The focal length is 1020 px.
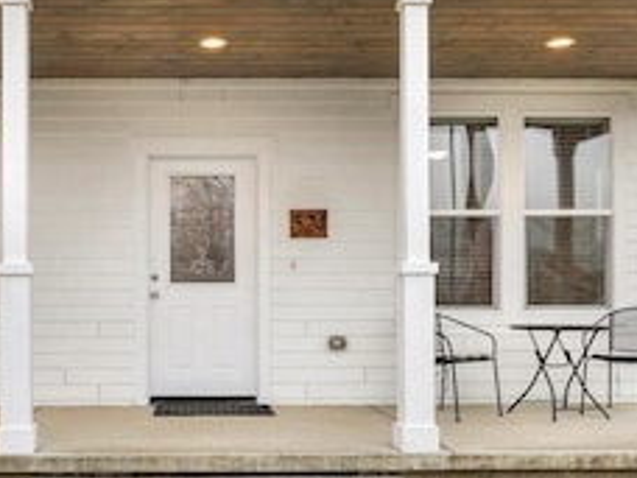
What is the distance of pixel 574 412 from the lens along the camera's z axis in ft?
23.9

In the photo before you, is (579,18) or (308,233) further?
(308,233)

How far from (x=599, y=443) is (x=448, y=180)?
2.59 metres

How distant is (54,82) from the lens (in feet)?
24.5

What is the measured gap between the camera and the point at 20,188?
5.26 m

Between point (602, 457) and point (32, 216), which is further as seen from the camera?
point (32, 216)

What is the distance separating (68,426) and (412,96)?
2911 mm

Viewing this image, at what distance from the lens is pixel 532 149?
8.01m

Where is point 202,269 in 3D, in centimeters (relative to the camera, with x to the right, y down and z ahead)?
(-88, 23, 761)

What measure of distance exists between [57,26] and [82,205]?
165 cm

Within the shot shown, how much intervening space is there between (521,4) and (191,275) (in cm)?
308

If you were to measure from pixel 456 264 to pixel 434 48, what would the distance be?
5.66ft

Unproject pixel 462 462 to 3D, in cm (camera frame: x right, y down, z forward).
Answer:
(75, 118, 550)

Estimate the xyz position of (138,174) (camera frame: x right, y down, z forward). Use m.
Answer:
(-1.35, -0.48, 7.50)

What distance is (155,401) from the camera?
7.47 metres

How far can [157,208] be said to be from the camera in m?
7.54

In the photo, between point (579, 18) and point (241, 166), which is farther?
point (241, 166)

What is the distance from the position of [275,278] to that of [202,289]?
1.81 ft

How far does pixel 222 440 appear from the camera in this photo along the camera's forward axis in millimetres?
5757

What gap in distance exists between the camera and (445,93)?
784cm

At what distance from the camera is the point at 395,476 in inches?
214
